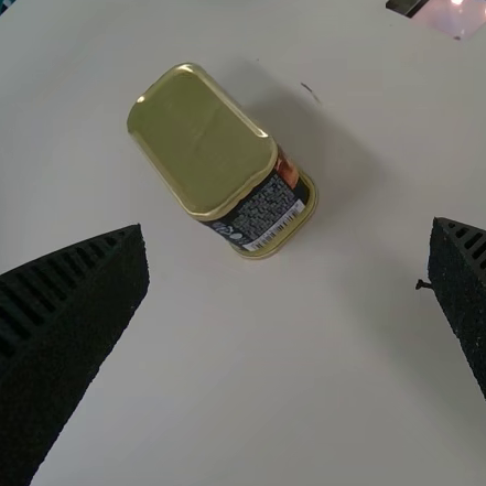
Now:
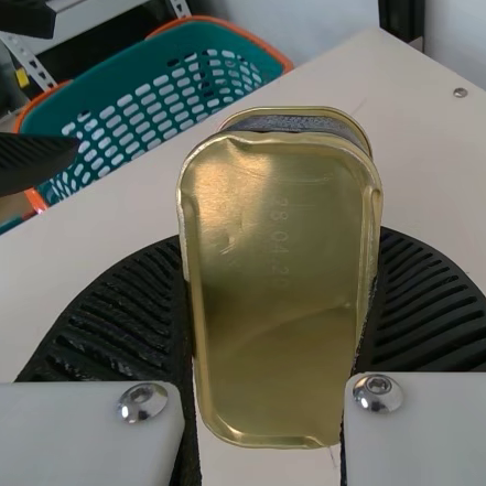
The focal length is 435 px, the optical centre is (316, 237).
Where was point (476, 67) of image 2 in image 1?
out of view
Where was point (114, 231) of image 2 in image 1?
[63, 10]
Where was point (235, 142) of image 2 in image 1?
moved
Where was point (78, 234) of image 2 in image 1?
[29, 26]
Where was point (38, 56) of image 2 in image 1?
out of view
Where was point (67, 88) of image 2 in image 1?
out of view
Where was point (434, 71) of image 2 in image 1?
out of view
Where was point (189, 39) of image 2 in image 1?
out of view
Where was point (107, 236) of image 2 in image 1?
[57, 16]
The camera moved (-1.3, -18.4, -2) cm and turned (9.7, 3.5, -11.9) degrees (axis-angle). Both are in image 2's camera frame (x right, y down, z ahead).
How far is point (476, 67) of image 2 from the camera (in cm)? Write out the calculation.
Match in image 1: out of view, so can't triangulate
Depth by eye ≈ 49.1 cm
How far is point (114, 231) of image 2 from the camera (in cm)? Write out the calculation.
Match in image 1: (63, 10)
Lens distortion: small
Corrected for the turn = (63, 10) rotated by (-9.7, -3.5, 11.9) degrees = (92, 44)
Disparity in y = 44 - 231 = -187 px
Pixels from centre = 44 - 237 = -193 px
Depth = (focal length · move down - pixels from centre · move ahead) / disparity = (435 · (-18.4) - (-193) · (-2)) / (-187) = (-8004 - 386) / (-187) = -8390 / (-187) = 44.9 cm
